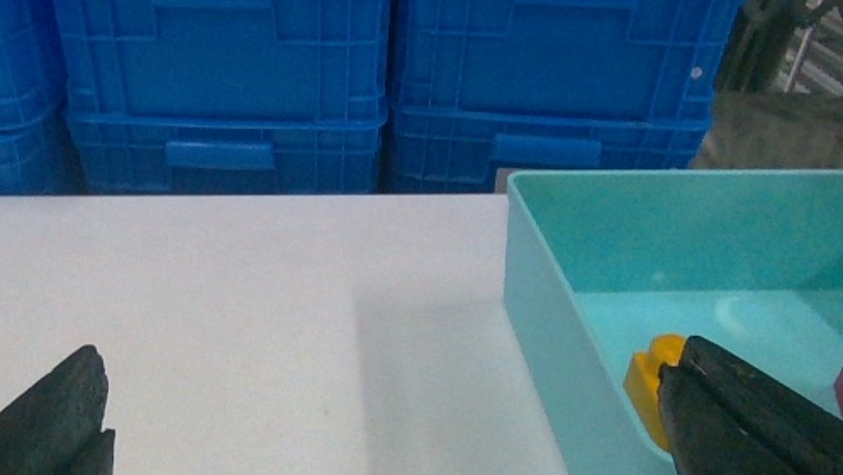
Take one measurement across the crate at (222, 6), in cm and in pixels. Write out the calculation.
Actual span ≈ 29.4 cm
Opposite edges: (55, 6), (389, 6)
Span in the image = 389 - 55 = 334 px
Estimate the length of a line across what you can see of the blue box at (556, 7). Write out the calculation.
Actual span ≈ 30.7 cm
Opposite edges: (399, 1), (735, 15)
Span in the image = sqrt((735 - 399)^2 + (15 - 1)^2) = 336 px
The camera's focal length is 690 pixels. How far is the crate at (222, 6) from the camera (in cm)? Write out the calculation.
Depth = focal length * actual span / span in the image = 690 * 29.4 / 334 = 60.7 cm
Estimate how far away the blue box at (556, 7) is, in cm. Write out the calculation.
Depth = focal length * actual span / span in the image = 690 * 30.7 / 336 = 63.0 cm
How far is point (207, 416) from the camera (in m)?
0.409
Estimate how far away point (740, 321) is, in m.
0.479
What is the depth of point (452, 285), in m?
0.518
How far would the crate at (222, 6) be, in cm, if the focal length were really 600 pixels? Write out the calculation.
Depth = focal length * actual span / span in the image = 600 * 29.4 / 334 = 52.8 cm
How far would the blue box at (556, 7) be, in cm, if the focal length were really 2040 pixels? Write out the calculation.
Depth = focal length * actual span / span in the image = 2040 * 30.7 / 336 = 186.4 cm
